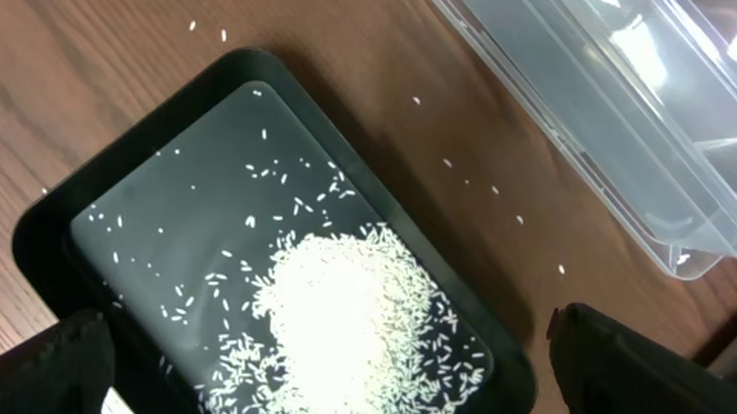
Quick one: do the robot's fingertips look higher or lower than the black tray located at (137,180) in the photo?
In the photo, the robot's fingertips appear lower than the black tray located at (137,180).

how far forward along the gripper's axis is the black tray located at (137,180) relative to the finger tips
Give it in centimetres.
Looks like 20.9 centimeters.

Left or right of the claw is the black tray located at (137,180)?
Left!

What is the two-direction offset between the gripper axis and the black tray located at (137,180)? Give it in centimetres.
The gripper should go 12.2 centimeters left and 8.3 centimeters down.

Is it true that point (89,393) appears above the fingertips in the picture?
No.

